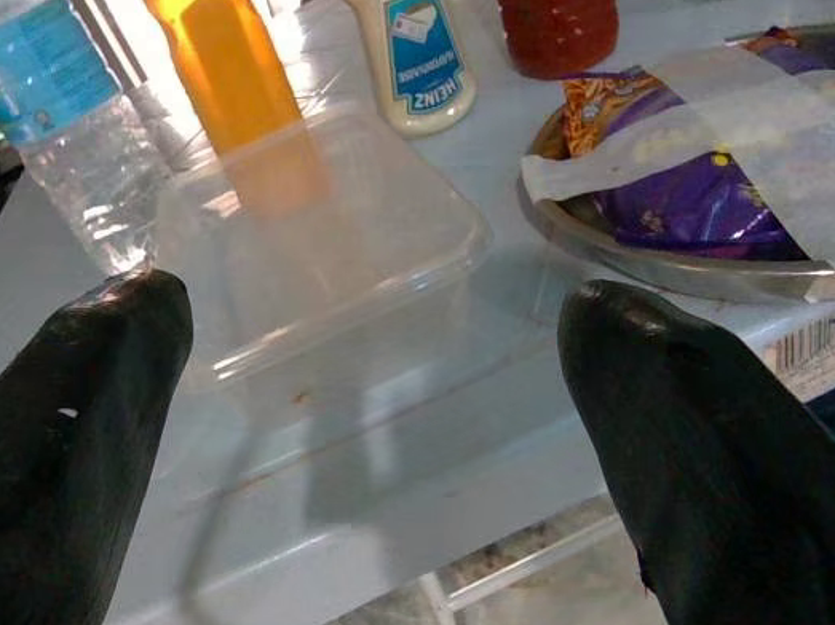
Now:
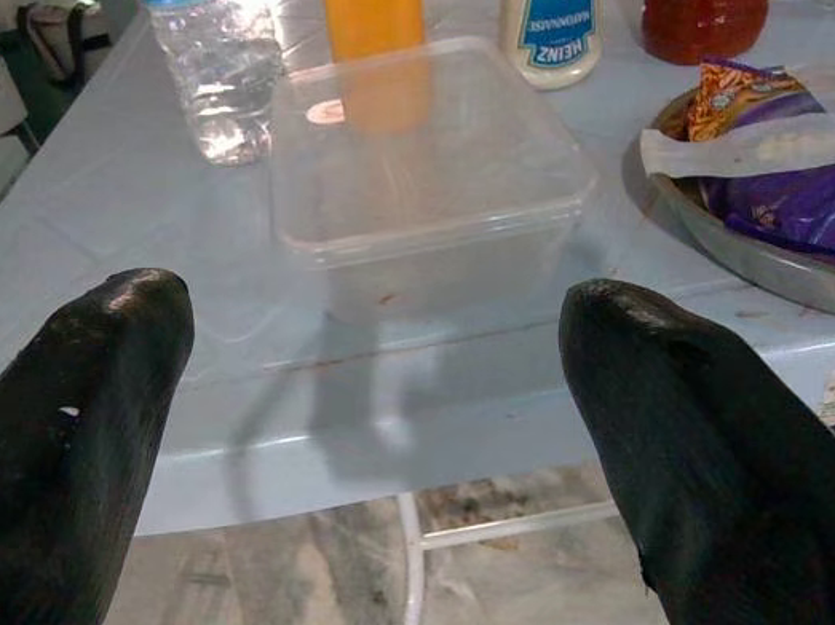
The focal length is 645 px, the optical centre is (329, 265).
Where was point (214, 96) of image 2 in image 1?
[102, 218]
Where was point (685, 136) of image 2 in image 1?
[567, 153]
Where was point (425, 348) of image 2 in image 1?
[352, 439]
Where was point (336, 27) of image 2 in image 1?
[209, 123]
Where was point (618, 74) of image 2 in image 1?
[498, 102]
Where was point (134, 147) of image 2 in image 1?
[44, 282]
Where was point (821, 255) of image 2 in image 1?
[715, 250]
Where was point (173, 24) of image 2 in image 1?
[41, 158]
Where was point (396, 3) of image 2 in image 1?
[262, 87]
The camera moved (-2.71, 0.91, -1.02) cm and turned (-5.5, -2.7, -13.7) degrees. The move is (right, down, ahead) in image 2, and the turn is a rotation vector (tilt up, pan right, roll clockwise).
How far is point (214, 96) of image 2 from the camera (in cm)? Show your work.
In image 1: (102, 218)
Lens distortion: small
Corrected for the turn = (102, 218) rotated by (5.5, 2.7, 13.7) degrees = (157, 108)
Parallax in x = 157 - 214 = -57 px
Pixels from centre = 157 - 329 = -172 px
Depth = (focal length * move right - pixels from centre * move ahead) / parallax = (645 * (-2.71) - (-172) * (-1.02)) / (-57) = (-1747.95 - 175.44) / (-57) = -1923.39 / (-57) = 33.7 cm
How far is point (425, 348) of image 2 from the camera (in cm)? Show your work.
In image 1: (352, 439)
Lens distortion: small
Corrected for the turn = (352, 439) rotated by (5.5, 2.7, 13.7) degrees = (348, 379)
Parallax in x = 348 - 425 = -77 px
Pixels from centre = 348 - 329 = 19 px
Depth = (focal length * move right - pixels from centre * move ahead) / parallax = (645 * (-2.71) - 19 * (-1.02)) / (-77) = (-1747.95 - (-19.38)) / (-77) = -1728.57 / (-77) = 22.4 cm
